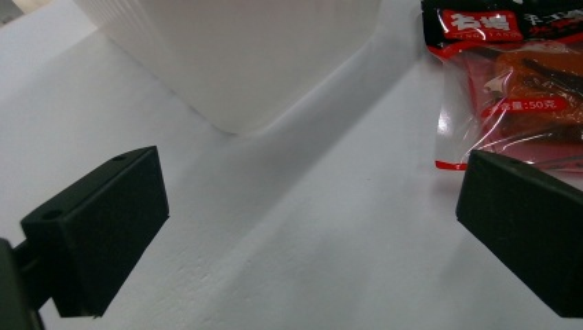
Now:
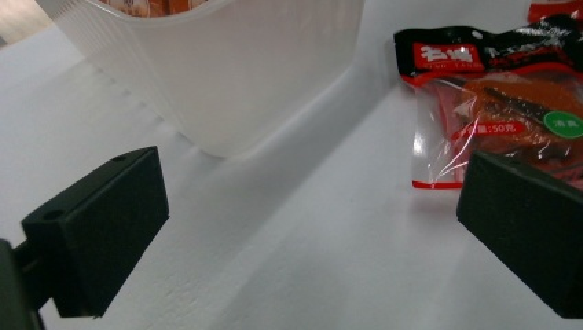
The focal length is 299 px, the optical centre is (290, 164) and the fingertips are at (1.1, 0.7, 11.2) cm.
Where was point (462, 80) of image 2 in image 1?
[497, 51]
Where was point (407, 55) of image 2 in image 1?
[435, 24]
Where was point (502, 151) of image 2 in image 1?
[538, 131]
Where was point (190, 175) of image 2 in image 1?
[201, 151]
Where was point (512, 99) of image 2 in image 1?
[554, 72]
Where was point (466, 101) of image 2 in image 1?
[500, 74]
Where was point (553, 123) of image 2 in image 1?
out of view
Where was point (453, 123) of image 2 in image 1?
[483, 98]
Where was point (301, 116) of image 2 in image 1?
[318, 91]
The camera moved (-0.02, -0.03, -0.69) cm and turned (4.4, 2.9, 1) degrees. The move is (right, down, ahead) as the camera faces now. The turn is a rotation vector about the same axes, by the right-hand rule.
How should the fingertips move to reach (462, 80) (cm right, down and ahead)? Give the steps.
Same point in image 1: (497, 51)
Lens distortion: small
With the camera's turn undone = (497, 51) rotated by (-4.4, -2.9, -1) degrees = (469, 76)
Disparity in x = 469 - 462 = 7 px, too small to triangulate
Estimated depth ≈ 17.9 cm
Right of the camera ≈ 10.5 cm
Down from the camera ≈ -5.1 cm
From the fingertips = (right, down, depth) - fingertips = (10.5, -5.1, 17.9) - (1.1, 0.7, 11.2) = (9.4, -5.8, 6.7) cm
Between the fingers? no
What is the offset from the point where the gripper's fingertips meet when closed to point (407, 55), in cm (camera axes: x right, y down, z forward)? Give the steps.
Same point in image 1: (435, 24)
Lens distortion: small
With the camera's turn undone = (435, 24) rotated by (-4.4, -2.9, -1) degrees = (410, 52)
Disparity in x = 410 - 407 = 3 px, too small to triangulate
Estimated depth ≈ 20.6 cm
Right of the camera ≈ 8.2 cm
Down from the camera ≈ -7.6 cm
From the fingertips = (right, down, depth) - fingertips = (8.2, -7.6, 20.6) - (1.1, 0.7, 11.2) = (7.1, -8.3, 9.4) cm
Between the fingers? no
